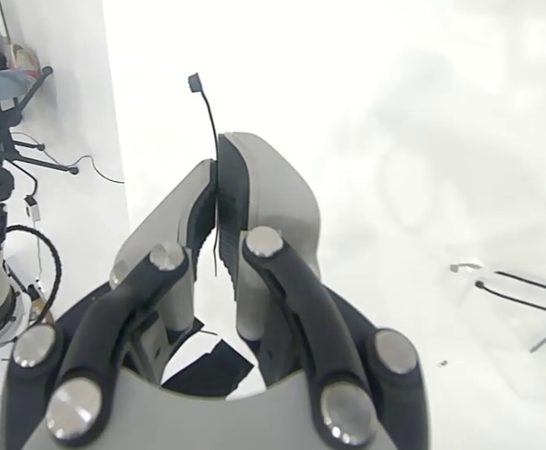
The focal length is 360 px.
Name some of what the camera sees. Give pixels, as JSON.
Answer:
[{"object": "thin black zip tie", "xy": [195, 83]}]

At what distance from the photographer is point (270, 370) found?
9.4cm

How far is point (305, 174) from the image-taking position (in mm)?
347

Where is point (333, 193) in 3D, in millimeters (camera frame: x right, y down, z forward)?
(52, -32, 340)

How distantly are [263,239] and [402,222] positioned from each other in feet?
0.817

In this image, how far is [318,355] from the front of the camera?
72 millimetres

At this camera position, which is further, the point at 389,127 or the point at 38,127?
the point at 38,127

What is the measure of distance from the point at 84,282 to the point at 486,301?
3.246 meters

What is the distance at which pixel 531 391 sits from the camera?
0.331 m

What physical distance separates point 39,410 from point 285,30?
0.984 feet

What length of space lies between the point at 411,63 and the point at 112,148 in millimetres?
1839

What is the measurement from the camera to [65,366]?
0.063 meters

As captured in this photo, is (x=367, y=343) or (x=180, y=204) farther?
(x=180, y=204)

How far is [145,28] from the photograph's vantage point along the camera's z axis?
0.372m

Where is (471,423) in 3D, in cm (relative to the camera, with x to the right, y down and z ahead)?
(16.4, 16.2, 38.0)

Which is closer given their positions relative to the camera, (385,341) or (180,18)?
(385,341)

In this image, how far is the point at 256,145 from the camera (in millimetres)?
115

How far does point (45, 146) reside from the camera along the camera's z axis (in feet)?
7.585
